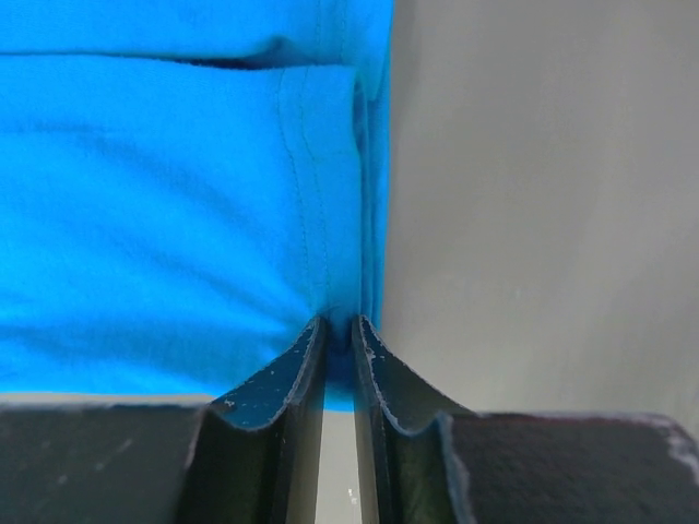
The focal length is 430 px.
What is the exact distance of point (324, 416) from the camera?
0.566 ft

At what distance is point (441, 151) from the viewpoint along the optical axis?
0.438 ft

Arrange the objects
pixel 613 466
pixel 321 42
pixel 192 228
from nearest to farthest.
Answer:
pixel 613 466 < pixel 321 42 < pixel 192 228

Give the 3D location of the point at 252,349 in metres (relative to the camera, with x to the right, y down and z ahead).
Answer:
(-0.034, 0.029, 0.149)

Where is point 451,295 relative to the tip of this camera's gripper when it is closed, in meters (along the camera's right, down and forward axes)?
(0.040, -0.010, 0.002)

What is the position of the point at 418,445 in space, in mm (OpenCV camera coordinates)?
(7, 18, 42)

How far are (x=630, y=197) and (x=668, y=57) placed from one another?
0.041 meters

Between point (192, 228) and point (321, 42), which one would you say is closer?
point (321, 42)

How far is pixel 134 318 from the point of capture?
0.149 metres

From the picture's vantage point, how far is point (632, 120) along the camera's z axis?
0.423 ft

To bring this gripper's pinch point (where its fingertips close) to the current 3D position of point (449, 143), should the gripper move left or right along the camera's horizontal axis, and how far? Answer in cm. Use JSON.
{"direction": "right", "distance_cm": 3.5}

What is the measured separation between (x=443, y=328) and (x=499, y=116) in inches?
2.92

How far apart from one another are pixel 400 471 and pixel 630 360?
0.149 metres

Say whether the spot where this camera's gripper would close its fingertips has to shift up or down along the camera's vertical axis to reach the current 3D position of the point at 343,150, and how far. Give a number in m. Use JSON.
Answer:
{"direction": "up", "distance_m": 0.053}

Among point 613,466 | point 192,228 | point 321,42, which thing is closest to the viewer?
point 613,466

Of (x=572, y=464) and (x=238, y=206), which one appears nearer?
(x=572, y=464)

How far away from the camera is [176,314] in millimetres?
148

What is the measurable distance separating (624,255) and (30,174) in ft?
0.644

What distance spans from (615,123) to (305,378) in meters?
0.119

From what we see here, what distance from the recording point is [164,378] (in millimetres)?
150

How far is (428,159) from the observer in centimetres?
13.5

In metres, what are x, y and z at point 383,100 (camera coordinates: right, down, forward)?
(0.010, -0.048, 0.124)

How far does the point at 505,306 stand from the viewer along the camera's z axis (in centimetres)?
15.2

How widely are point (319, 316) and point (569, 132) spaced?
0.319ft

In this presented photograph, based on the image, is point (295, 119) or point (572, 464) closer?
point (572, 464)

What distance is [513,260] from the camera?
146 millimetres

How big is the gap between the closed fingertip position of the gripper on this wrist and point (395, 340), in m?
0.024
